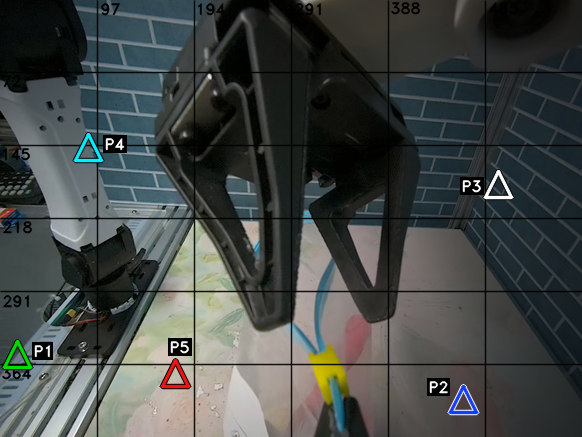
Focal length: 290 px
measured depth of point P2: 0.387 meters
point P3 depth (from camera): 0.648 meters
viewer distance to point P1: 0.481 meters
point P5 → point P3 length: 0.757 meters
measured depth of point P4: 0.395 meters
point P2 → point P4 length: 0.592 meters
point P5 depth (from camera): 0.444 meters
